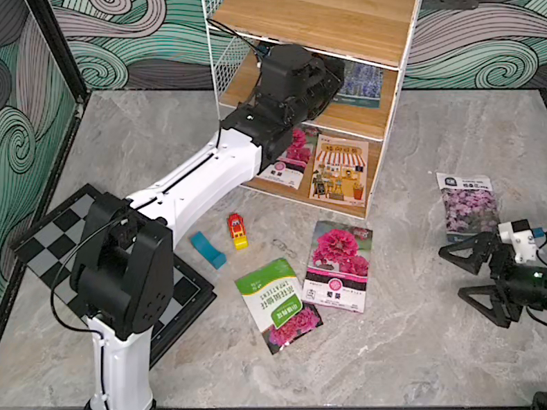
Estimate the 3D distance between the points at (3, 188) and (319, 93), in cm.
65.2
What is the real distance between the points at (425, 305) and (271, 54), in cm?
54.1
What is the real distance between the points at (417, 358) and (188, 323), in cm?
39.2
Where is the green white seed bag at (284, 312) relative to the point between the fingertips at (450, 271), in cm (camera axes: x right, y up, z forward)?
-26.5, -9.4, 8.6
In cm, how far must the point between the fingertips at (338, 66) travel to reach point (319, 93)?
12.1
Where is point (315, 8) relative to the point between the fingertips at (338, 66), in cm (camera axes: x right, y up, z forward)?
-4.3, 8.0, -8.0
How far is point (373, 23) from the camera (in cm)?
75.7
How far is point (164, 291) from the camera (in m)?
0.531
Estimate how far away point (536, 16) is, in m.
1.122
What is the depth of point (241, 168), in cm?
62.2
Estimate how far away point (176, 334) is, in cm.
85.9
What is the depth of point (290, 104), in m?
0.674
